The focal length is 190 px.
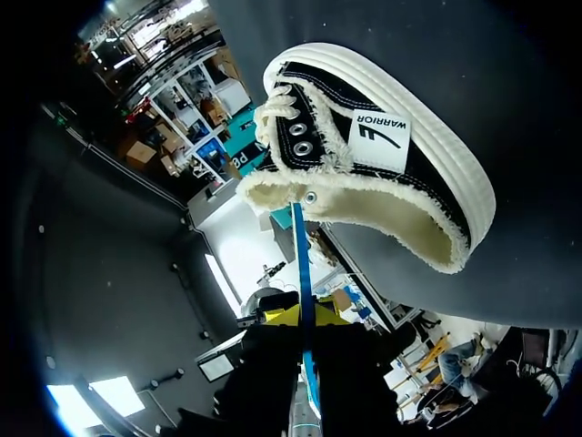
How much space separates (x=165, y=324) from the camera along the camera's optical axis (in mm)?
2133

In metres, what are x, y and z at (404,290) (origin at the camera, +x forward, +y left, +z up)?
(0.355, -0.214, -0.126)

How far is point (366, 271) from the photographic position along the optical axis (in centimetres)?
61.2

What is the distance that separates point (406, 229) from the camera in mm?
130

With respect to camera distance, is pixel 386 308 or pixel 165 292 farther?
pixel 165 292

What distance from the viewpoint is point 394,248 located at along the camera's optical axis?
0.949 ft

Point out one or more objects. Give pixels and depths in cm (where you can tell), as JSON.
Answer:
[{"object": "insole", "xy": [298, 246]}, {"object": "shoe", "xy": [391, 173], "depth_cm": 8.6}]

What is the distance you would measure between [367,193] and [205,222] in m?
4.163

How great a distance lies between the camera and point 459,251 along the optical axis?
8.0 centimetres

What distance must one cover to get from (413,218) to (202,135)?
3164mm

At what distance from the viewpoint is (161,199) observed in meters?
3.002

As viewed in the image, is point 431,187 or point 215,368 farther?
point 215,368

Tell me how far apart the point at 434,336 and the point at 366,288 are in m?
2.572

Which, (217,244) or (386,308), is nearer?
(386,308)

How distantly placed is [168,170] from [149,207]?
1.024m

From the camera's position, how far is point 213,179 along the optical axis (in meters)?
3.658

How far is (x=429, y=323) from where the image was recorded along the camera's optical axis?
2.146 meters

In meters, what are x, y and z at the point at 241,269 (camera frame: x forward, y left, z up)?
(3.575, 1.225, -0.726)
